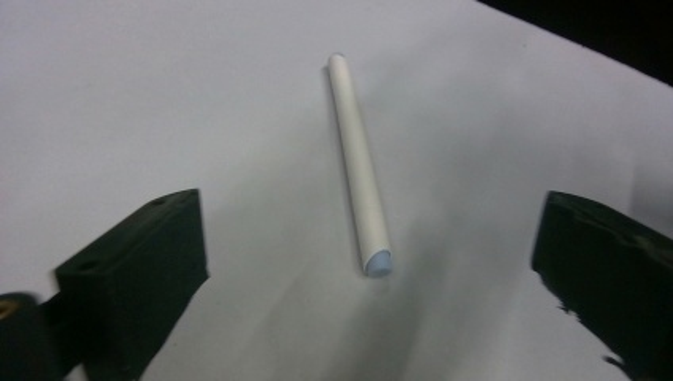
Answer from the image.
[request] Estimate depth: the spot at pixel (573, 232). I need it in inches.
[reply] Around 3.0 in.
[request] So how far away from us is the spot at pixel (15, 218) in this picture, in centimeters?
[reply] Roughly 13.5 cm from the viewpoint.
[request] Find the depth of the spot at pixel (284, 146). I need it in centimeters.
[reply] The depth is 18.0 cm.
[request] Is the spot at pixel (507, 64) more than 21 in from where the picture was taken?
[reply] nope
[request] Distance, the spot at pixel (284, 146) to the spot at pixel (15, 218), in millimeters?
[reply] I'd say 115 mm.
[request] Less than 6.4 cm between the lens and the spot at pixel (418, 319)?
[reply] nope
